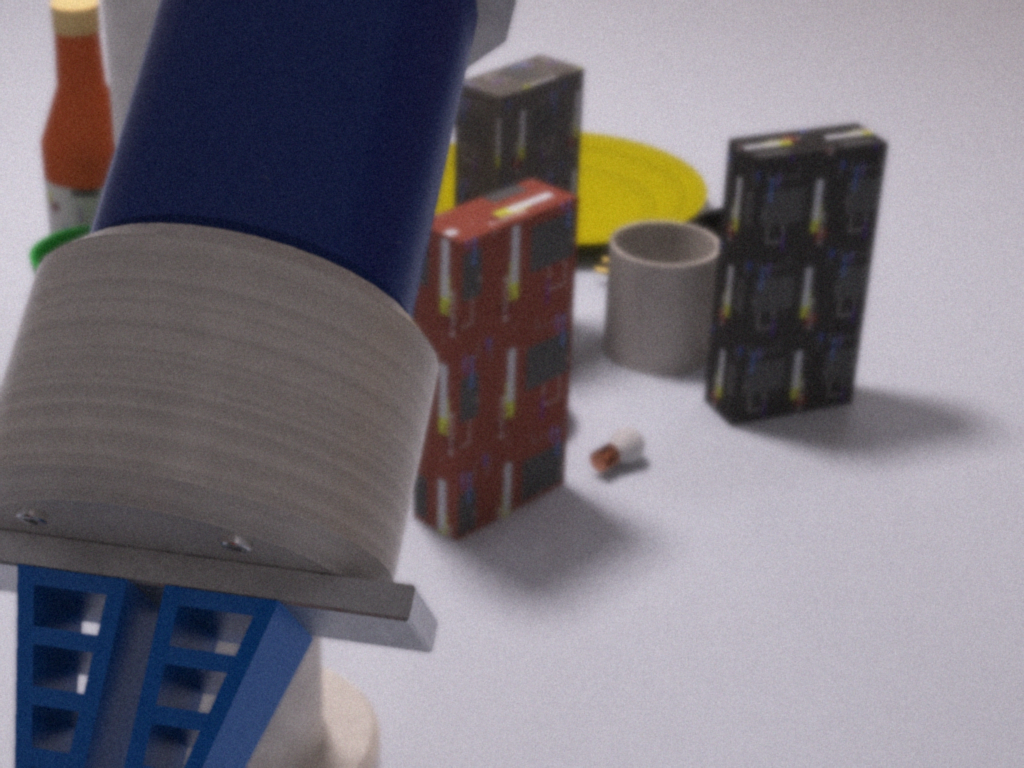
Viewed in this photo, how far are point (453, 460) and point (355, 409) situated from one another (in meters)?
0.716

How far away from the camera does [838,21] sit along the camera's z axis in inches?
76.06

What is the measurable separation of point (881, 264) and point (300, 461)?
1.154 meters

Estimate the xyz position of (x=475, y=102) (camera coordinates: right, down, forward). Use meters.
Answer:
(-0.023, -0.179, 1.126)

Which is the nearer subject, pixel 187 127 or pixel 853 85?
pixel 187 127

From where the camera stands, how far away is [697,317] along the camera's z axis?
46.88 inches

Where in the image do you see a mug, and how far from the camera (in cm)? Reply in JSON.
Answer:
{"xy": [660, 297], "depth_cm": 117.6}

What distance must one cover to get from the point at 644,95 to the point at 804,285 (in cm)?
62.8

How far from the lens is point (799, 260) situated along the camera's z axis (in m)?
1.104

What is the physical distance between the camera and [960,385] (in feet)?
3.951

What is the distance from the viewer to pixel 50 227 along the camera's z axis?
1193 mm

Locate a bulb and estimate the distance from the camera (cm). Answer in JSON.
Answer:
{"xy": [619, 449], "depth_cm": 108.4}

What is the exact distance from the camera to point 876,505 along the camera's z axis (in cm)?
106.7

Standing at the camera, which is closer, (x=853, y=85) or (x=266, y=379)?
(x=266, y=379)

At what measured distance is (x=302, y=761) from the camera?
79.6 cm

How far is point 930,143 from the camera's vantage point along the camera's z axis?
161.0cm

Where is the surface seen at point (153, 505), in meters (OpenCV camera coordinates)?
(-0.054, 0.018, 0.264)

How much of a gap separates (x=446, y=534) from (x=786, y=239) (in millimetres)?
281

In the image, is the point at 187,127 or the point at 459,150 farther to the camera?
the point at 459,150
